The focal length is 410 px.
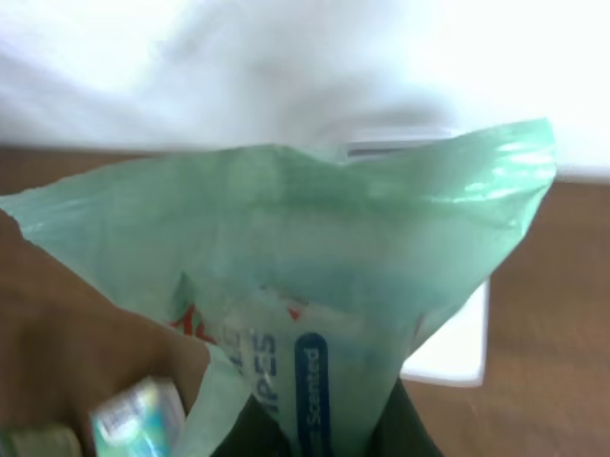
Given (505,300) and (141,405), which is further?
(141,405)

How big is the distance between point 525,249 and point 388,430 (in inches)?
8.46

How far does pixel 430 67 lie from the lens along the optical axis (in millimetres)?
200

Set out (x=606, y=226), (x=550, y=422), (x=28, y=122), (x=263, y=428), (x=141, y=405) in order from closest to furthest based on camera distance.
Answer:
(x=263, y=428) → (x=550, y=422) → (x=606, y=226) → (x=141, y=405) → (x=28, y=122)

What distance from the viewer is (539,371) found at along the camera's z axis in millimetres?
215

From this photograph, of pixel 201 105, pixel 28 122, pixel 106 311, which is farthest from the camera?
pixel 28 122

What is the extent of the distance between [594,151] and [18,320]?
17.63 inches

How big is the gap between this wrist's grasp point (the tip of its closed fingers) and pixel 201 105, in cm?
23.9

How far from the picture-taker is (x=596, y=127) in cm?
20.5

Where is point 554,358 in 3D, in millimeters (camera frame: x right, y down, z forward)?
(135, 70, 215)

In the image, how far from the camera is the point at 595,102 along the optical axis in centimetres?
19.1

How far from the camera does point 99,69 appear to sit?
11.01 inches

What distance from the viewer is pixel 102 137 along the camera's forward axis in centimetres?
38.2

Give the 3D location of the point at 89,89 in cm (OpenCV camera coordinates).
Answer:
(-15.7, -10.2, 30.8)

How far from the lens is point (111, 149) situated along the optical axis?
0.397 m

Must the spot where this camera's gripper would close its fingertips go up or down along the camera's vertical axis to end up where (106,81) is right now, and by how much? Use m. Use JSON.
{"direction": "up", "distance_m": 0.137}

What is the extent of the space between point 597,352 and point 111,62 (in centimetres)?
33.4

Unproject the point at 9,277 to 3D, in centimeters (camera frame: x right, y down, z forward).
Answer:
(-26.8, 4.4, 38.5)

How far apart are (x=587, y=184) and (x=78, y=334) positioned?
0.379 metres

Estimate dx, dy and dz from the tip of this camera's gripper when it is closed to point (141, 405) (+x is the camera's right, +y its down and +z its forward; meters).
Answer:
(-0.107, 0.077, 0.168)

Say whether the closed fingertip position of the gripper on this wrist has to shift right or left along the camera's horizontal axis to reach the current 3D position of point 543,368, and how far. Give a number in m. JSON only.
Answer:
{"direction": "right", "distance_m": 0.124}

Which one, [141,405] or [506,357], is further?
[141,405]

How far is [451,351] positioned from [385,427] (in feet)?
0.622

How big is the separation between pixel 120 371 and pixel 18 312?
0.424 feet

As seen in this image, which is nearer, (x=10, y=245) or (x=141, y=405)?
(x=141, y=405)

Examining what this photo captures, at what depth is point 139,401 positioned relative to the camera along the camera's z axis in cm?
26.4

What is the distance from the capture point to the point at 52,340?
0.342m
